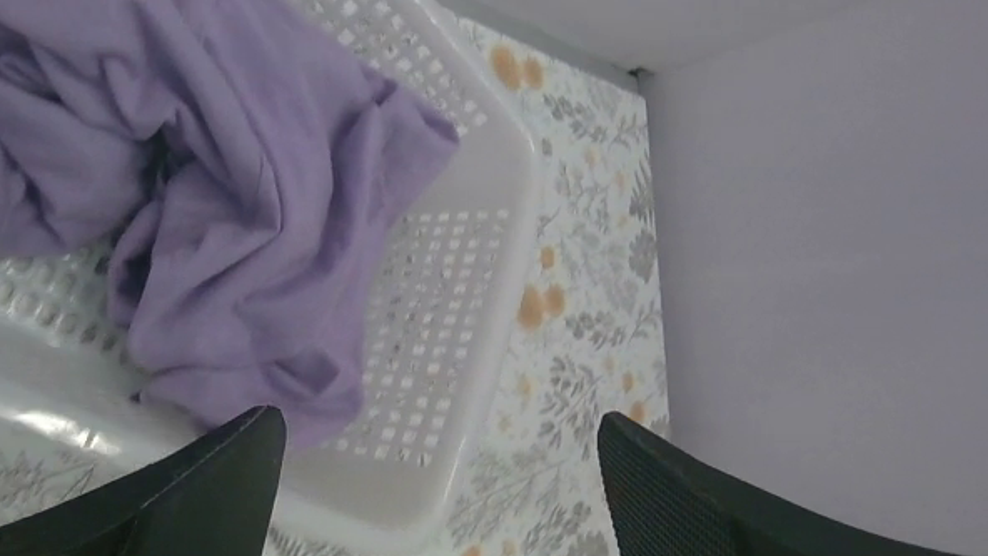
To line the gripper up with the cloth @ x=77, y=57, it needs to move 13 centimeters left.
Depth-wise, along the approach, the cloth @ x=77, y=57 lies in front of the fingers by 15 centimeters.
